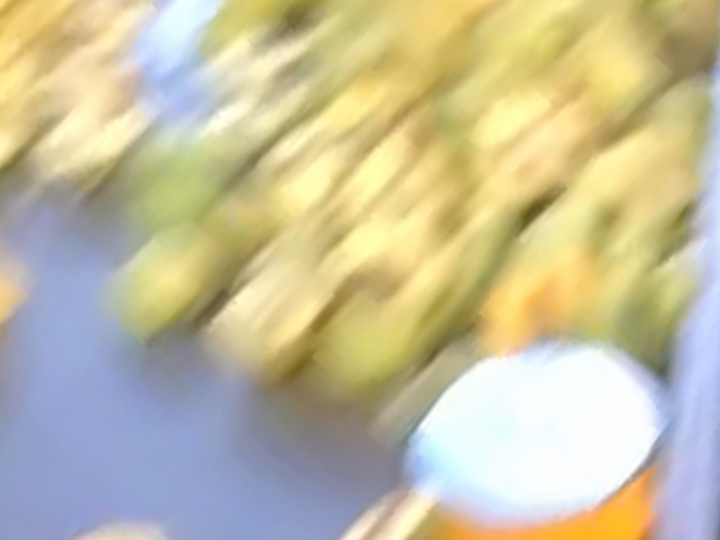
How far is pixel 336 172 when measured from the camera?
0.988m

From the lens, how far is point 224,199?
0.986m

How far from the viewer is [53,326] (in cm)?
92.8

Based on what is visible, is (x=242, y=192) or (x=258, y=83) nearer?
(x=242, y=192)

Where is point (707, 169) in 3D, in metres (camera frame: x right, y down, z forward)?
(0.220, -0.064, 0.978)

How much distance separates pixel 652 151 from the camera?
96.5cm

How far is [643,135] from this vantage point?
0.971m

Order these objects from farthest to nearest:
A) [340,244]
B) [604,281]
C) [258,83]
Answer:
[258,83] > [340,244] > [604,281]

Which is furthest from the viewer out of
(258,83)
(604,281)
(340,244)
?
(258,83)

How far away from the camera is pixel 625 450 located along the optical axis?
62.1 cm

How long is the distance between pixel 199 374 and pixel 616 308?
0.234 meters

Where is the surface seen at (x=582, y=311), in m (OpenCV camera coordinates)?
(0.117, 0.021, 0.818)

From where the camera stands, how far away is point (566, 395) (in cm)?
63.6

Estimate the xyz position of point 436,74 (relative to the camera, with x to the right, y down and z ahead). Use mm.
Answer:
(56, -144, 1158)

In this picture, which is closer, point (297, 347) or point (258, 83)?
point (297, 347)

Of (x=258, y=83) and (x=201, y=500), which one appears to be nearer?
(x=201, y=500)

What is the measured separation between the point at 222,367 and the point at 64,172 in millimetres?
302

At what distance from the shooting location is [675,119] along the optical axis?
3.280 ft

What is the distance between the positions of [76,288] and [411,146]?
0.718 ft

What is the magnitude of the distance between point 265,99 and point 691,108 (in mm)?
307

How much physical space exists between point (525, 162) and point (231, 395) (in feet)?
0.803

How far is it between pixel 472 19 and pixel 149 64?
24.7 cm

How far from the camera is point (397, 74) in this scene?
1137mm
